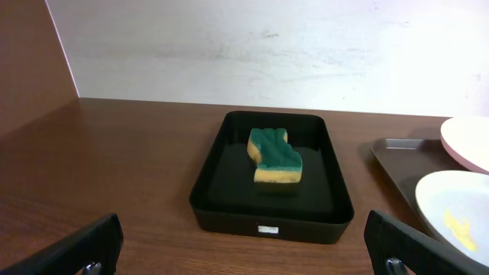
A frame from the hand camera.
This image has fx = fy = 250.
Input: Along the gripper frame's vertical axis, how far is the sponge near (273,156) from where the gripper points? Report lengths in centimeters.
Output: 12.0 cm down
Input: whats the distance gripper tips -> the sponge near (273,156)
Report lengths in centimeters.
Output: 28.8 cm
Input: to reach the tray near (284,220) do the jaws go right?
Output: Yes
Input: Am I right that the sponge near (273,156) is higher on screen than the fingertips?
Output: Yes
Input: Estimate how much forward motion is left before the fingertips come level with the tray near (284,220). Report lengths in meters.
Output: 0.125 m
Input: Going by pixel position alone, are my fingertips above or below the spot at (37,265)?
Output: Above
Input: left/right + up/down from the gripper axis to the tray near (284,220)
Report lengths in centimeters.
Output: 4.2 cm right, 12.0 cm down
